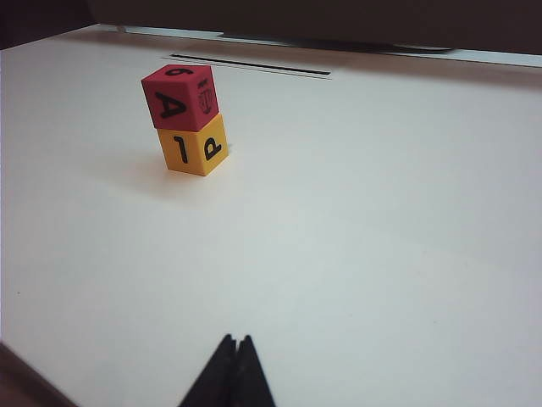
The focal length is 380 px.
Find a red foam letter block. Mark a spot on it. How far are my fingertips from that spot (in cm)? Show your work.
Where the fingertips would meet: at (239, 352), depth ≈ 9.6 cm
Red foam letter block: at (179, 91), depth ≈ 36.4 cm
Forward = object depth − fingertip depth = 36.4 − 9.6 = 26.8 cm
Right of the fingertips ≈ -8.1 cm
Down from the fingertips ≈ -14.2 cm
Distance = √(forward² + right² + down²) = √(26.8² + (-8.1)² + (-14.2)²) = 31.4 cm
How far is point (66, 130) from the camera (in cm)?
54.2
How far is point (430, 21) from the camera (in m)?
0.636
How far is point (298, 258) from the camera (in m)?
0.300
